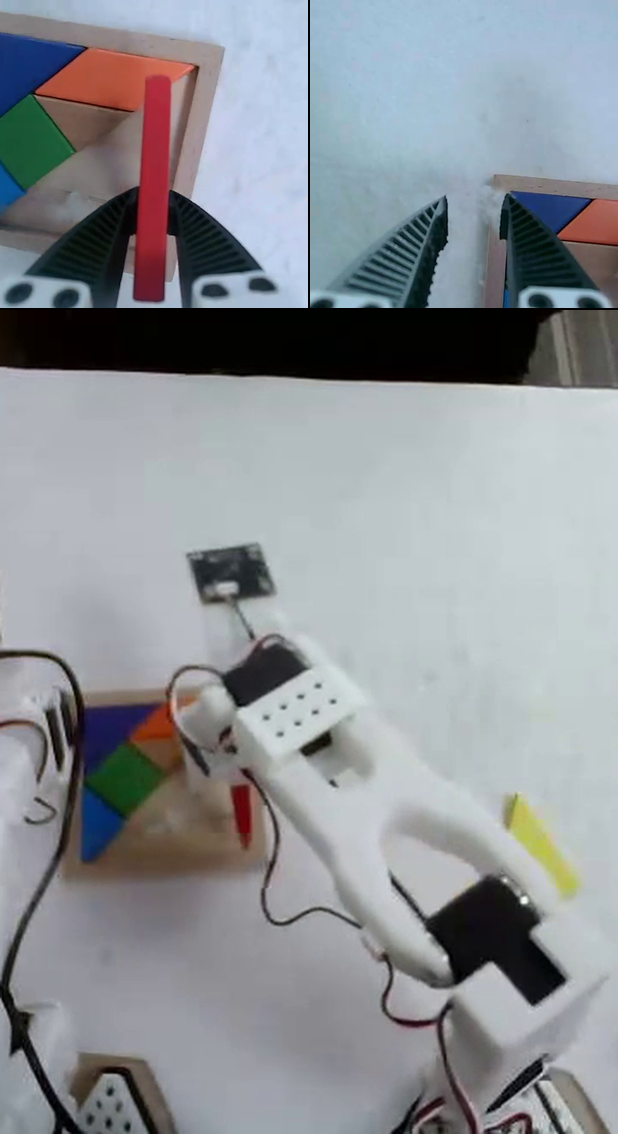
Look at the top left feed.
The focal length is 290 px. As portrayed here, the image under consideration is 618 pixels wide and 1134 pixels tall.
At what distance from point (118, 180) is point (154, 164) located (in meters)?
0.065

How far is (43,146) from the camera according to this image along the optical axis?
163 millimetres

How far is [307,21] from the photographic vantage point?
137mm

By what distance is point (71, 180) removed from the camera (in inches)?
6.66

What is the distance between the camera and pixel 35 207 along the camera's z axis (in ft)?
0.581

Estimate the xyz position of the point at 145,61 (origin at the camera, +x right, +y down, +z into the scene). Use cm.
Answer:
(-0.4, -4.6, 14.5)

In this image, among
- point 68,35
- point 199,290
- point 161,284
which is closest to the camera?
point 199,290

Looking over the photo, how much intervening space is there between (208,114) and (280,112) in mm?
37

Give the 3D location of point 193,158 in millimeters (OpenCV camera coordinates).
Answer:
(21, 3, 157)

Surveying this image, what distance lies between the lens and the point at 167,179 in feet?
0.340

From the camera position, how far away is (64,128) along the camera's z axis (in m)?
0.159

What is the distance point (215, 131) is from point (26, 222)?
0.415 feet

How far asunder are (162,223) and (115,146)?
0.069 metres

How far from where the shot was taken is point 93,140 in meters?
0.159

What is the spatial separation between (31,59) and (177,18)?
3.09 inches

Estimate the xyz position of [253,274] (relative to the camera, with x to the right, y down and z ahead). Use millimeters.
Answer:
(27, 33, 81)

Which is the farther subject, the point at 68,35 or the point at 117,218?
the point at 68,35

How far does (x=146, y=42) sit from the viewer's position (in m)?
0.143

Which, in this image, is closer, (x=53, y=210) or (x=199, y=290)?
(x=199, y=290)

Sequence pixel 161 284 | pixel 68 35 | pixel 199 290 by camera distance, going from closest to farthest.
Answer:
pixel 199 290 < pixel 161 284 < pixel 68 35

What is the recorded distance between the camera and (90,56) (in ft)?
0.482

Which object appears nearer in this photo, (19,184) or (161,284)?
(161,284)

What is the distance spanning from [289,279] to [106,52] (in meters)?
0.166
